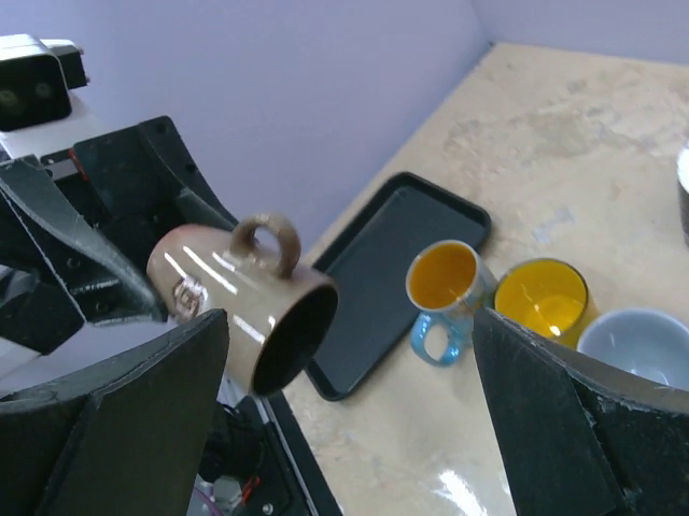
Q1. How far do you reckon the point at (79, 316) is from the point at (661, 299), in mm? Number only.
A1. 540

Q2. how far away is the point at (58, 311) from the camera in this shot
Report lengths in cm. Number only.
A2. 33.3

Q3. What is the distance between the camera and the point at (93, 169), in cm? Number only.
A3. 25.4

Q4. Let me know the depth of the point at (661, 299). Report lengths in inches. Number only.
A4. 16.5

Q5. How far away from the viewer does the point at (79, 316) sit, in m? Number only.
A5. 0.345

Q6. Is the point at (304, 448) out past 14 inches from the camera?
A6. yes

